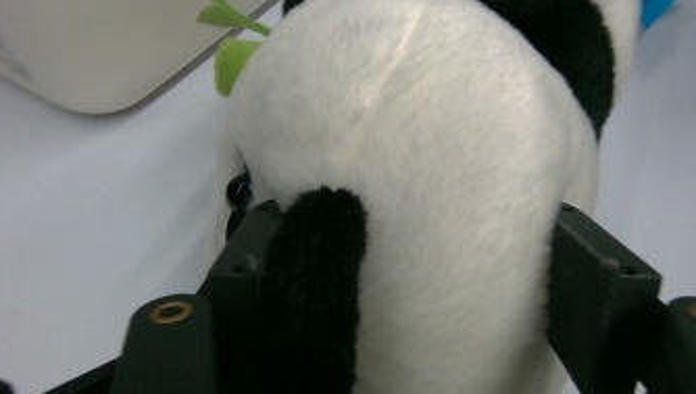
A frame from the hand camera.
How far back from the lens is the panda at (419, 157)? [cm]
~8.2 centimeters
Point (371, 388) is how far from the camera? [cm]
~8.4 centimeters
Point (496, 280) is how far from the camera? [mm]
~81 millimeters
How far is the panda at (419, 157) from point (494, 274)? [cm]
~2.5 centimeters
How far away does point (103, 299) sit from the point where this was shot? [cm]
~20.0 centimeters
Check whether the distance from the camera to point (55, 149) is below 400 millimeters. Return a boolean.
True
